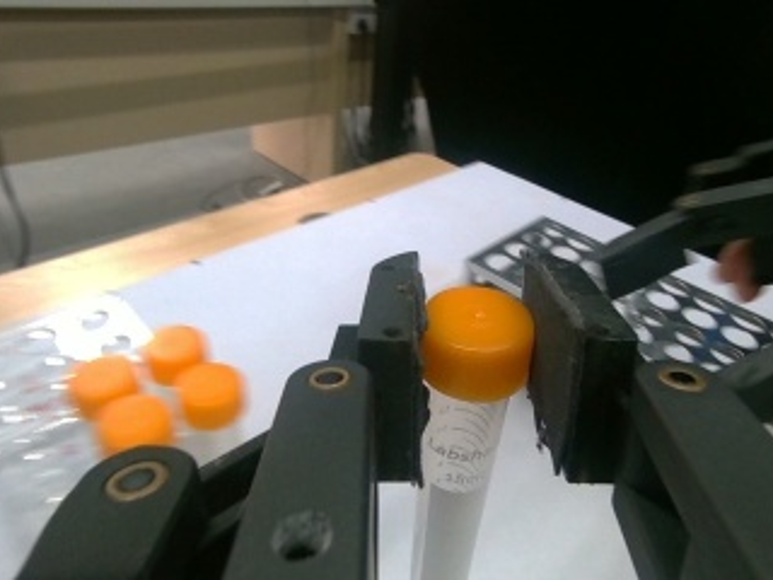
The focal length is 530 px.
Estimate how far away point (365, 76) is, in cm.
185.5
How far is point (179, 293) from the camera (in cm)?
39.7
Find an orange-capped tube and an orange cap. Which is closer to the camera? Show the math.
Orange-capped tube: pixel (177, 344), depth ≈ 18.2 cm
Orange cap: pixel (479, 334), depth ≈ 9.9 cm
Comparison: 9.9 < 18.2
Answer: orange cap
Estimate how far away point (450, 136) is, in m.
1.570
